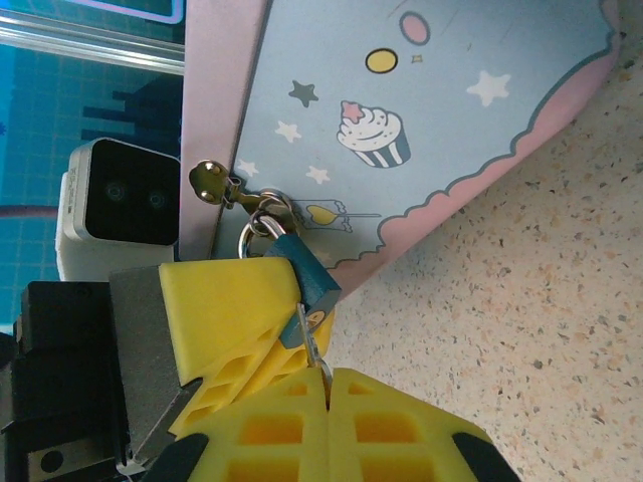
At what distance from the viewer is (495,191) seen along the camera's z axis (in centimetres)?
16.4

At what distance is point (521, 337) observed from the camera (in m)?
0.149

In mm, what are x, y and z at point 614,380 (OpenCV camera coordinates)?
(87, 40, 116)

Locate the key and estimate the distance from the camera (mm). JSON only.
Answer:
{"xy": [310, 339], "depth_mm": 105}

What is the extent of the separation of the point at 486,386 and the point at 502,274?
0.157 feet

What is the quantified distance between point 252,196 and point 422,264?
0.121 m

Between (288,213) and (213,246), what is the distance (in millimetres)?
47

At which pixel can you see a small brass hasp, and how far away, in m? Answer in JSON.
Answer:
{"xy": [213, 183], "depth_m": 0.119}

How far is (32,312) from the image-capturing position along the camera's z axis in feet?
0.417

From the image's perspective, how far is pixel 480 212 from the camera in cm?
17.2

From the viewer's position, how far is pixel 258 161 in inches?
4.33

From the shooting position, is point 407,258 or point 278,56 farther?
point 407,258

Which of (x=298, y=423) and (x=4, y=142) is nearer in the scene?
(x=298, y=423)

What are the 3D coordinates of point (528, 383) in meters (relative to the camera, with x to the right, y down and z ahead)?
(0.076, 0.051, 0.144)

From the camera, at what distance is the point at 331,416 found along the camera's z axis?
6.9 cm

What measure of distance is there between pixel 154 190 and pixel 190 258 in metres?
0.037

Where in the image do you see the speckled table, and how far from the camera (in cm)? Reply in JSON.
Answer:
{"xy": [522, 331], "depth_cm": 14.8}

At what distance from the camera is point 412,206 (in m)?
0.105

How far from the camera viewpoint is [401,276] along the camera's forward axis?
0.759 feet

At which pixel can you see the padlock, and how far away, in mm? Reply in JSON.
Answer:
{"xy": [306, 273], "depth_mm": 111}

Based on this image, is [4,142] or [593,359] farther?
[4,142]

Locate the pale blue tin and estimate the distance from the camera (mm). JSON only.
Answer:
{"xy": [432, 122], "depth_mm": 85}
